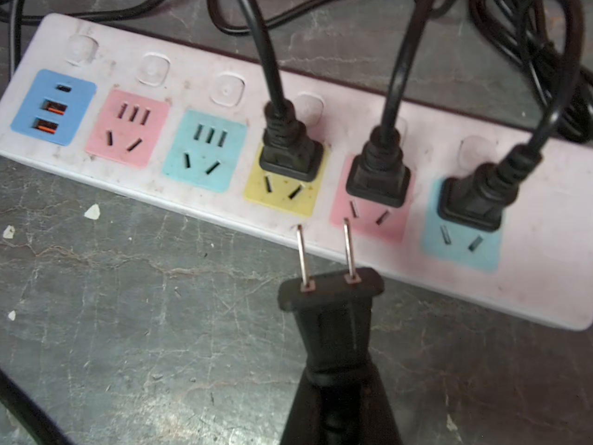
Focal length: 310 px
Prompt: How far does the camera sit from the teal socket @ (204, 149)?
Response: around 15.9 centimeters

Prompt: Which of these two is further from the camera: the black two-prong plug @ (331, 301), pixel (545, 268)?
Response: pixel (545, 268)

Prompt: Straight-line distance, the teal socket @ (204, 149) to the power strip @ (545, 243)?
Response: around 16.3 centimeters

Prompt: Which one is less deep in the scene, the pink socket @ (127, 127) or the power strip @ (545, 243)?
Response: the power strip

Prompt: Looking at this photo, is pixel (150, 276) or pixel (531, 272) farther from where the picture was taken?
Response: pixel (150, 276)

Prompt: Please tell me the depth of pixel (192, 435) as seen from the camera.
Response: around 16.8 centimeters

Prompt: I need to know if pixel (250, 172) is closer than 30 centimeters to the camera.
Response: yes

